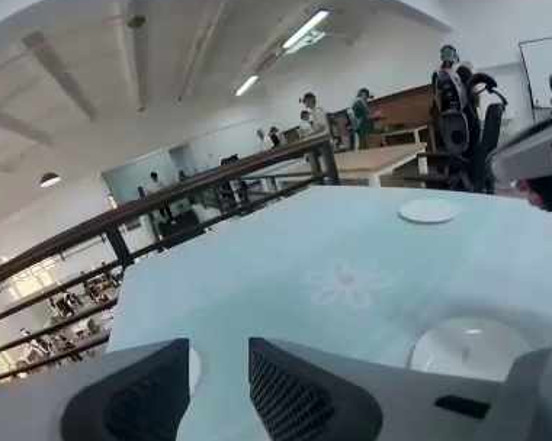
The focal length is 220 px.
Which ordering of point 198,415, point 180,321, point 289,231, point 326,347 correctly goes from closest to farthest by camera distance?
1. point 198,415
2. point 326,347
3. point 180,321
4. point 289,231

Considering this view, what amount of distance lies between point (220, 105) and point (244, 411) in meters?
6.663

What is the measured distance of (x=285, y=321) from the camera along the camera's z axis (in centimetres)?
33.7

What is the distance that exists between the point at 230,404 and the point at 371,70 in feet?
17.741

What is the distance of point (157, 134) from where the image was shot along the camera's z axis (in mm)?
5048

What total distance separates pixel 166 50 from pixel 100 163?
10.619 feet

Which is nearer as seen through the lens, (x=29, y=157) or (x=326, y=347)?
(x=326, y=347)

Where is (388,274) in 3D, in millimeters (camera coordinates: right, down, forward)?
(205, 94, 387)

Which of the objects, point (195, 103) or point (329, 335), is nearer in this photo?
point (329, 335)

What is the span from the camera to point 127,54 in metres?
2.728

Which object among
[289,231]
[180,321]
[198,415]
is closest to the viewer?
[198,415]

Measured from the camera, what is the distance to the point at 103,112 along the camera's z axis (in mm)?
4303

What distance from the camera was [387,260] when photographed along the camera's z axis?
428 millimetres

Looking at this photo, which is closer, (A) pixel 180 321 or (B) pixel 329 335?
(B) pixel 329 335

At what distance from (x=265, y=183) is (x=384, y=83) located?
343.7 cm

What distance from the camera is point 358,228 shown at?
0.592 metres

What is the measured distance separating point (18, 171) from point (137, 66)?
4.293 m

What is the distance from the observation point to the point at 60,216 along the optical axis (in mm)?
3864

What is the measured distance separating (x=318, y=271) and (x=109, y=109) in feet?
21.706

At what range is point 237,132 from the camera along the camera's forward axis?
19.450 ft

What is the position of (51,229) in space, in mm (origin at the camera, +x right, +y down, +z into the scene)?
(-5624, 170, 3733)

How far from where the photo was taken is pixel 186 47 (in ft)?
11.806

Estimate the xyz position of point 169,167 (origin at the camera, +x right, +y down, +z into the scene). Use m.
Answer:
(-2.707, -1.430, 5.157)
